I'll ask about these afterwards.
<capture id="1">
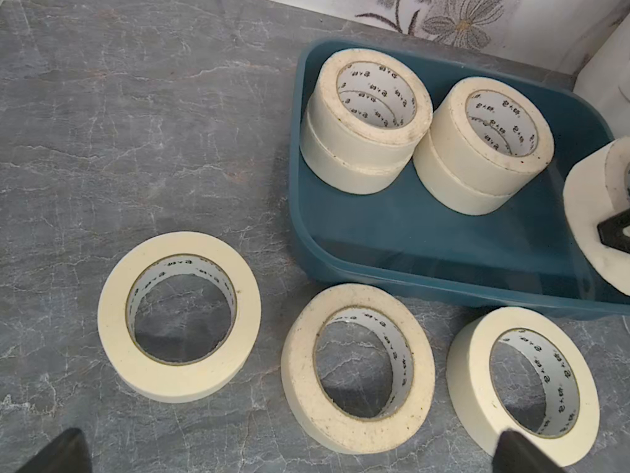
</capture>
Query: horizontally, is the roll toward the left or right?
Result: Left
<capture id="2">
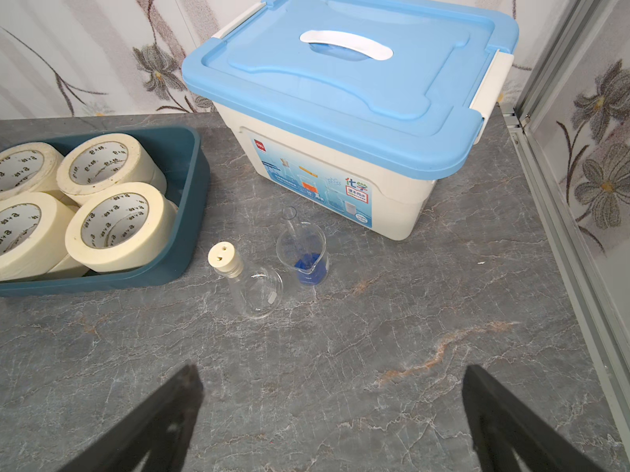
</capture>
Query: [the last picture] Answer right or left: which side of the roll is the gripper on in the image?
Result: Right
